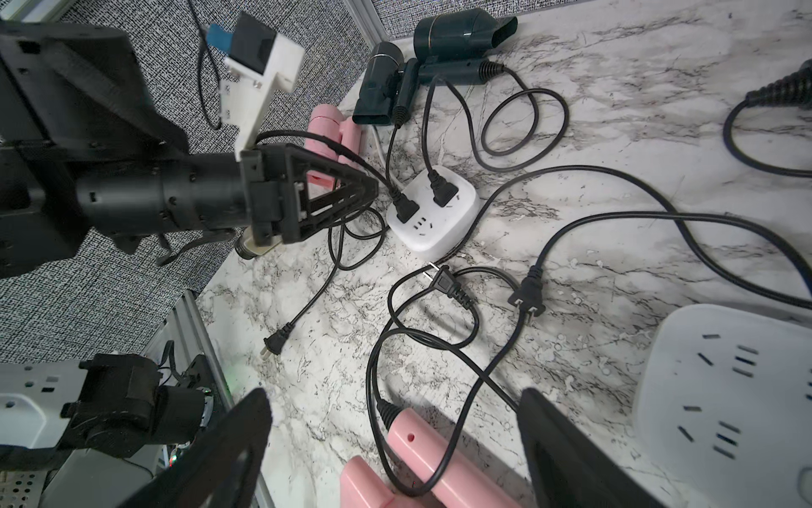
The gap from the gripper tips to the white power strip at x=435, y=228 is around twenty-four centimetres.
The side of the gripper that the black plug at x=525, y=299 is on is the right.
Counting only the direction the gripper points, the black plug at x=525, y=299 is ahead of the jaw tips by fourteen centimetres.
